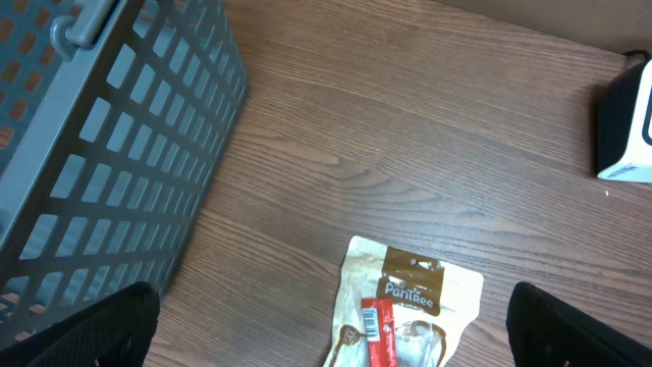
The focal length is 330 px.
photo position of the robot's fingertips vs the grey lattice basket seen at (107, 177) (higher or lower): Lower
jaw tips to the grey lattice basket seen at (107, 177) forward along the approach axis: 124 millimeters
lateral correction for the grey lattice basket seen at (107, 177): Left
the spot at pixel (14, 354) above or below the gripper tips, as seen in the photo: Below
